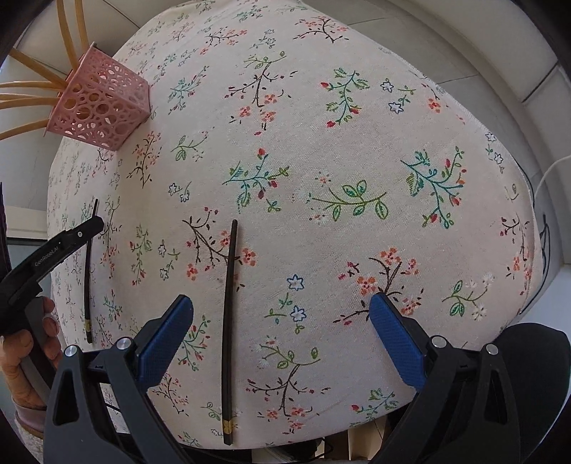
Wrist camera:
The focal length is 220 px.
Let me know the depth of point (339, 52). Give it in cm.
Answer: 12.1cm or so.
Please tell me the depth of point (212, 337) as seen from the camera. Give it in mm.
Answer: About 137mm.
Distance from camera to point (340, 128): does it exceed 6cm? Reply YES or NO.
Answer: YES
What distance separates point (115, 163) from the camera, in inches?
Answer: Roughly 7.2in.
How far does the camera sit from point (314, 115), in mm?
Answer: 125mm or so.
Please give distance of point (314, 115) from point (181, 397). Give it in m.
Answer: 0.252m
